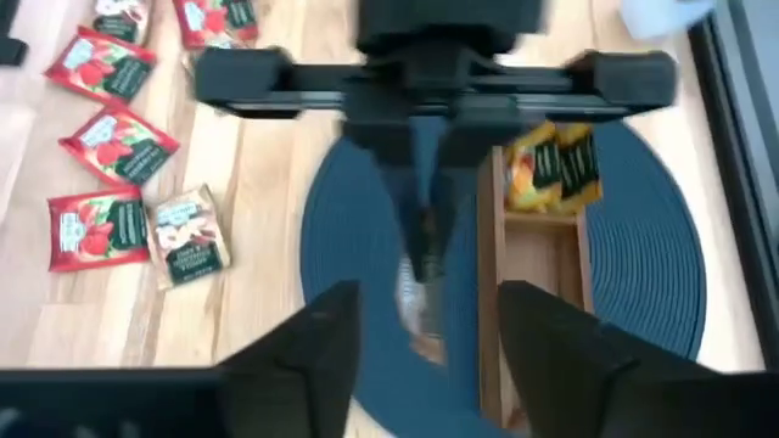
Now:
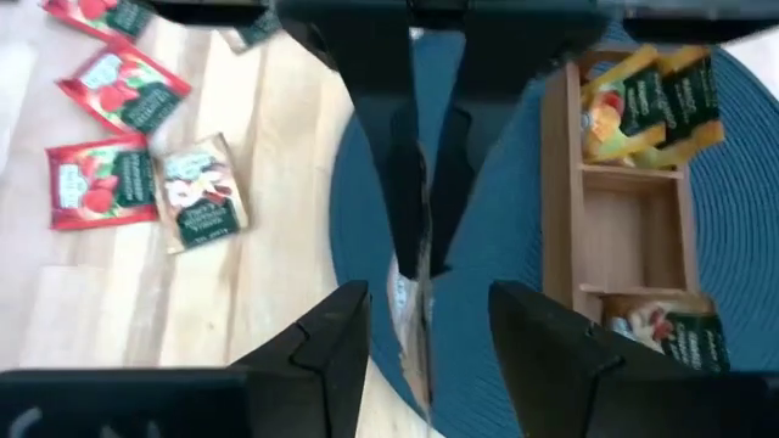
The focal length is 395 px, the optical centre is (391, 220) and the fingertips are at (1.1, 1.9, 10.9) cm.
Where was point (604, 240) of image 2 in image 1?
[527, 270]
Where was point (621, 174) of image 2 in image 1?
[537, 219]
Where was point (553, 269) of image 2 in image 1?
[485, 297]
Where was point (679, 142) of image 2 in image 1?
[575, 196]
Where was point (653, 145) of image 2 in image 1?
[557, 196]
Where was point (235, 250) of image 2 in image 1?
[218, 285]
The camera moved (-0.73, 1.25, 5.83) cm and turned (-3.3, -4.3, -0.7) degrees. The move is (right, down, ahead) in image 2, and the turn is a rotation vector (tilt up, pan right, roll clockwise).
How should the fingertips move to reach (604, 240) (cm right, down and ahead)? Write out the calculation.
Same point in image 1: (527, 270)
Lens distortion: small
Corrected for the turn = (527, 270) rotated by (3.3, 4.3, 0.7) degrees = (560, 250)
Shift in x = 560 - 604 = -44 px
Pixels from centre = 560 - 391 = 169 px
Depth = (focal length * move right - pixels from centre * move ahead) / shift = (395 * (-0.73) - 169 * 5.83) / (-44) = (-288.35 - 985.27) / (-44) = -1273.62 / (-44) = 28.9 cm
Right of the camera = (x - centre x) * depth / focal length = (604 - 391) * 28.9 / 395 = 15.6 cm
Down from the camera = (y - centre y) * depth / focal length = (240 - 220) * 28.9 / 395 = 1.5 cm
From the fingertips = (right, down, depth) - fingertips = (15.6, 1.5, 28.9) - (1.1, 1.9, 10.9) = (14.5, -0.4, 18.0) cm
Between the fingers? no
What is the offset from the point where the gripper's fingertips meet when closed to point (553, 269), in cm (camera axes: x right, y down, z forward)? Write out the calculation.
Same point in image 1: (485, 297)
Lens distortion: small
Corrected for the turn = (485, 297) rotated by (3.3, 4.3, 0.7) degrees = (515, 276)
Shift in x = 515 - 553 = -38 px
Pixels from centre = 515 - 391 = 124 px
Depth = (focal length * move right - pixels from centre * move ahead) / shift = (395 * (-0.73) - 124 * 5.83) / (-38) = (-288.35 - 722.92) / (-38) = -1011.27 / (-38) = 26.6 cm
Right of the camera = (x - centre x) * depth / focal length = (553 - 391) * 26.6 / 395 = 10.9 cm
Down from the camera = (y - centre y) * depth / focal length = (269 - 220) * 26.6 / 395 = 3.3 cm
From the fingertips = (right, down, depth) - fingertips = (10.9, 3.3, 26.6) - (1.1, 1.9, 10.9) = (9.8, 1.4, 15.7) cm
Between the fingers? no
